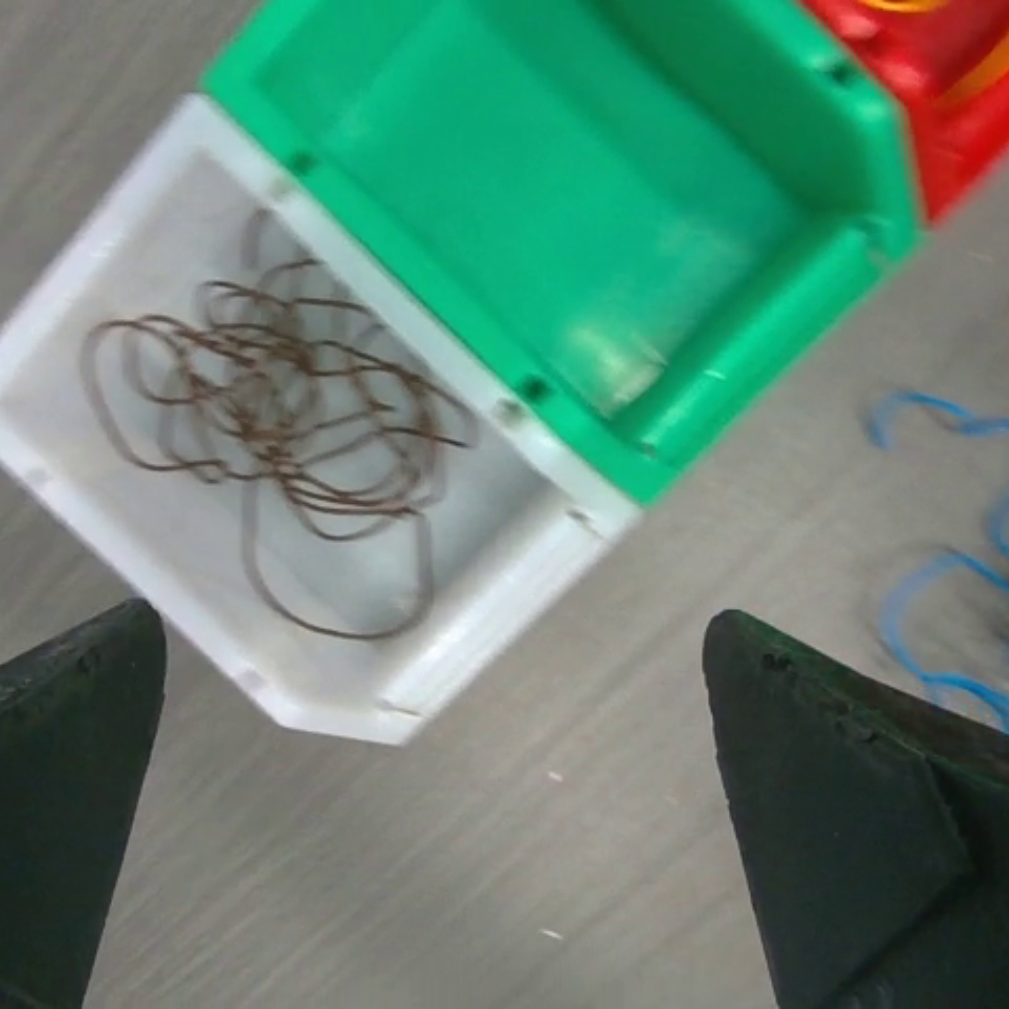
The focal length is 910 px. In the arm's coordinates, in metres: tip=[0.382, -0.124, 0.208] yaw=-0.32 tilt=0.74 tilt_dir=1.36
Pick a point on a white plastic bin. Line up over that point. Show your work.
White plastic bin: pixel (528, 520)
Spot straight below the gripper: (490, 489)
Error right in the image ≈ 0.014 m
Error up in the image ≈ -0.008 m
Image right, in the arm's axes = (cos(yaw), sin(yaw)) = (cos(-0.32), sin(-0.32)) = (0.949, -0.315)
Image up, in the arm's axes = (-sin(yaw), cos(yaw)) = (0.315, 0.949)
Move = error right × image right + error up × image up = 0.014 × (0.949, -0.315) + (-0.008) × (0.315, 0.949) = (0.011, -0.012) m
Target = tip + move = (0.382, -0.124) + (0.011, -0.012) = (0.393, -0.136) m
Distance to move = √(0.011² + (-0.012)²) = 0.016 m
Lined up to begin with (within 0.02 m)? 0.016 < 0.02, so yes
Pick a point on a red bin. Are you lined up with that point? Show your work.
Red bin: pixel (974, 62)
Spot straight below the gripper: (490, 489)
Error right in the image ≈ 0.150 m
Error up in the image ≈ 0.137 m
Image right, in the arm's axes = (cos(yaw), sin(yaw)) = (cos(-0.32), sin(-0.32)) = (0.949, -0.315)
Image up, in the arm's axes = (-sin(yaw), cos(yaw)) = (0.315, 0.949)
Move = error right × image right + error up × image up = 0.150 × (0.949, -0.315) + 0.137 × (0.315, 0.949) = (0.186, 0.083) m
Target = tip + move = (0.382, -0.124) + (0.186, 0.083) = (0.568, -0.041) m
Distance to move = √(0.186² + 0.083²) = 0.204 m
Lined up (within 0.02 m)? 0.204 ≥ 0.02, so no
